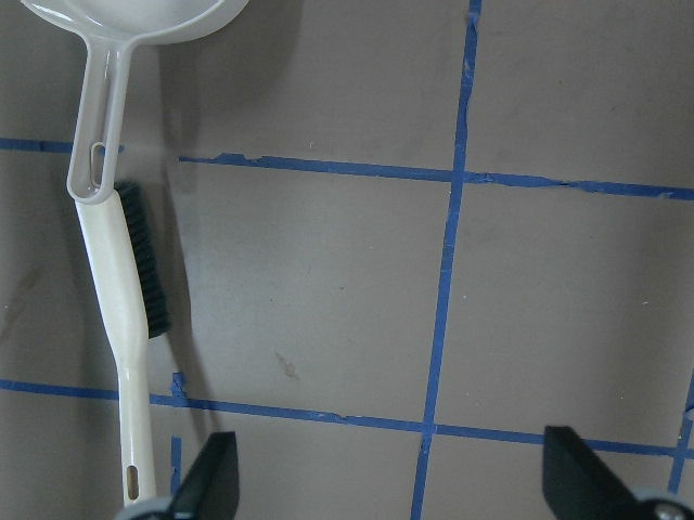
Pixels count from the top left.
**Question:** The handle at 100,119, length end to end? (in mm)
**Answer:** It measures roughly 126 millimeters.

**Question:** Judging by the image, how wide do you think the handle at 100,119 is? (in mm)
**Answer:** Close to 32 millimeters.

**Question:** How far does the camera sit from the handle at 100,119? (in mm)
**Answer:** The handle at 100,119 sits about 382 millimeters away.

